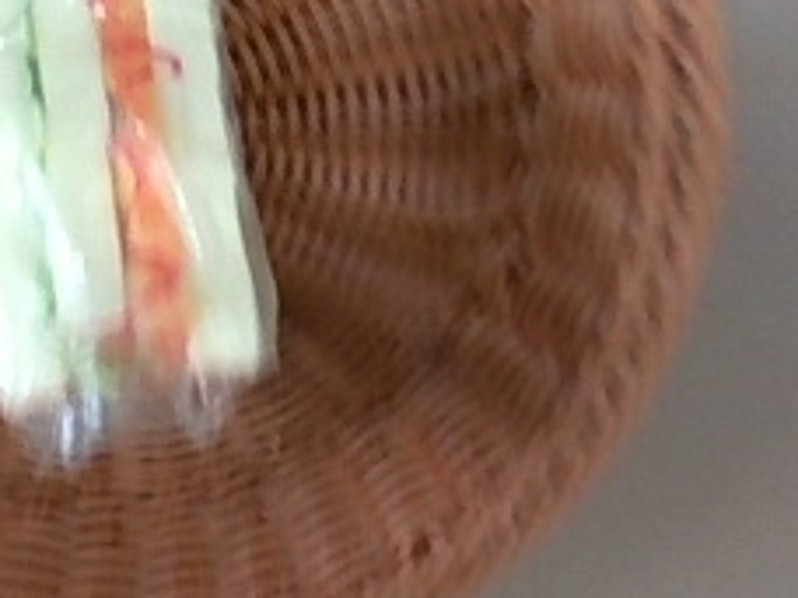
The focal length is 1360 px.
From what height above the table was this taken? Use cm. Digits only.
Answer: 35
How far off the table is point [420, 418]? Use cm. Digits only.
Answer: 2
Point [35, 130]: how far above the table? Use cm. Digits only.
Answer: 10
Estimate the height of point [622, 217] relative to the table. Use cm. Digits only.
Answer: 4
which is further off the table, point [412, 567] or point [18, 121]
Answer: point [18, 121]
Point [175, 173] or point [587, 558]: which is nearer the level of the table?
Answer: point [587, 558]
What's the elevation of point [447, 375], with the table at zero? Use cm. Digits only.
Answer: 2
